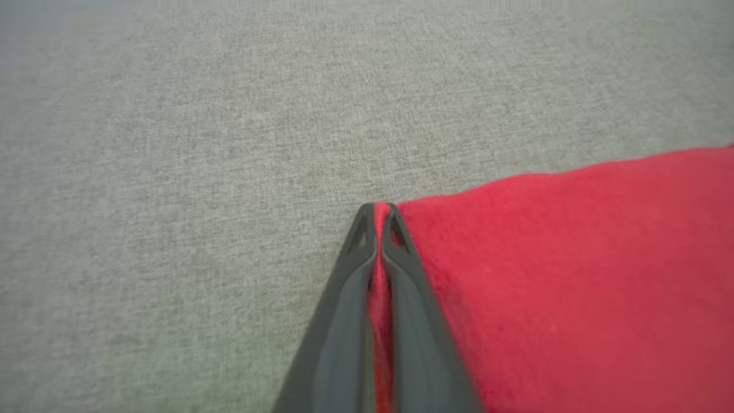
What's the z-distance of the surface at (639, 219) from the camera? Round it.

0.10 meters

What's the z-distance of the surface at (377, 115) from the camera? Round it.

0.12 meters

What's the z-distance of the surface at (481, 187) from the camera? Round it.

0.10 meters

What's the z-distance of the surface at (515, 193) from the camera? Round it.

0.10 meters

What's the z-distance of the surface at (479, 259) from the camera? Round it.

0.09 meters

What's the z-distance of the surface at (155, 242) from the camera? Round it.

0.09 meters

